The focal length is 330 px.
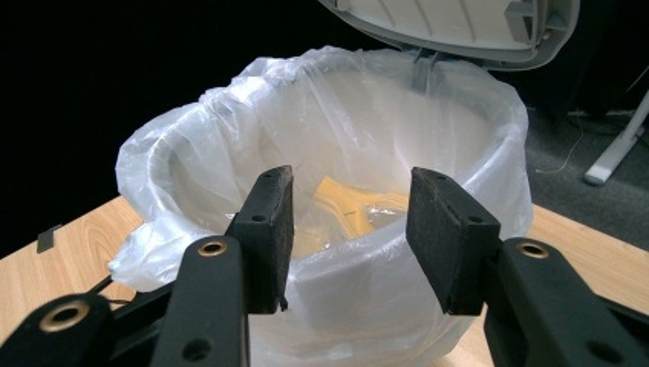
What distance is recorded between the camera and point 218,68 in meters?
0.85

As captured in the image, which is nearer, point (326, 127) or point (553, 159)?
point (326, 127)

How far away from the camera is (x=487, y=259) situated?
0.241 feet

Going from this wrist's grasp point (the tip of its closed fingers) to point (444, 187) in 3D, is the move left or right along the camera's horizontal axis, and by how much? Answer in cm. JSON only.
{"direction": "right", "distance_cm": 2.4}

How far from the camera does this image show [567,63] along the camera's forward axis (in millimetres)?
1353

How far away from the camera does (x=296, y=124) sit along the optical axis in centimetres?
27.7

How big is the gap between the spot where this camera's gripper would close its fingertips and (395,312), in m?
0.06

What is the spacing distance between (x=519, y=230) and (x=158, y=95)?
80.6 cm

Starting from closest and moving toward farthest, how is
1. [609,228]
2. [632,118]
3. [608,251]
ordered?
[608,251], [609,228], [632,118]

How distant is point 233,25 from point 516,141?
2.748 feet

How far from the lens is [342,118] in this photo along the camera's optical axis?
28.9cm

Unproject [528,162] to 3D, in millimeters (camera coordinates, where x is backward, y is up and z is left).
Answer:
(-1467, 91, -909)

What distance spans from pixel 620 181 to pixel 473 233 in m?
1.70

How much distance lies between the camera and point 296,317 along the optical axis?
0.407 feet

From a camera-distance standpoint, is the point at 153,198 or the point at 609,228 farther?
the point at 609,228

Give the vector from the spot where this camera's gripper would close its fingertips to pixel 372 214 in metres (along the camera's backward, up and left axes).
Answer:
(-0.176, -0.021, -0.033)

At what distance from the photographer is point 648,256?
373 mm

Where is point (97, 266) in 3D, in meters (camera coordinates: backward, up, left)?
(-0.452, -0.115, 0.310)

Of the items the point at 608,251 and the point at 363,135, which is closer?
the point at 363,135

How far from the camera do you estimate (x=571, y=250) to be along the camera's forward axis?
0.39 metres

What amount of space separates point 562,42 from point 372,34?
0.14 meters

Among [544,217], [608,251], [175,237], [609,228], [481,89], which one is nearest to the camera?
[175,237]

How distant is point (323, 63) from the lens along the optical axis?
0.28 meters

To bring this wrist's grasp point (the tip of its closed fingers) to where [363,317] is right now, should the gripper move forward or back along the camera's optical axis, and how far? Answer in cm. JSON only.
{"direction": "forward", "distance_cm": 2.0}

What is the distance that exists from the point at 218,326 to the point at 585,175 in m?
1.67

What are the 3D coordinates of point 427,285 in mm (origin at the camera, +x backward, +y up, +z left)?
(-135, -41, -42)

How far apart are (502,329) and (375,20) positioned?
23.8cm
